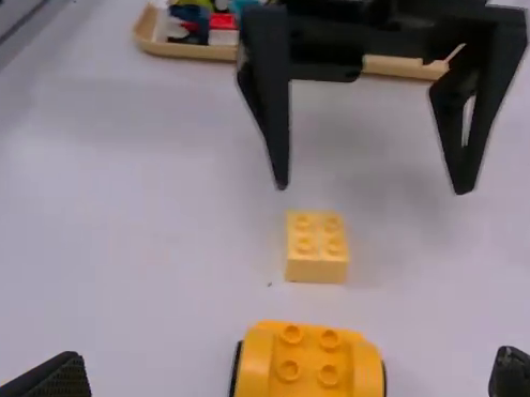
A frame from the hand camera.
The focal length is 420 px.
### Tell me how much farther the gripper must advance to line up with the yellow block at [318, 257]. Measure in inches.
4.5

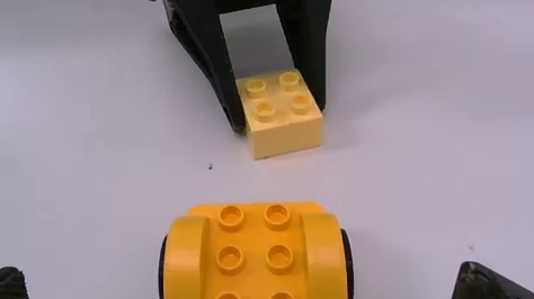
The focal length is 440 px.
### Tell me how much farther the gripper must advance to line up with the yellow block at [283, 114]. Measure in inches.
4.2

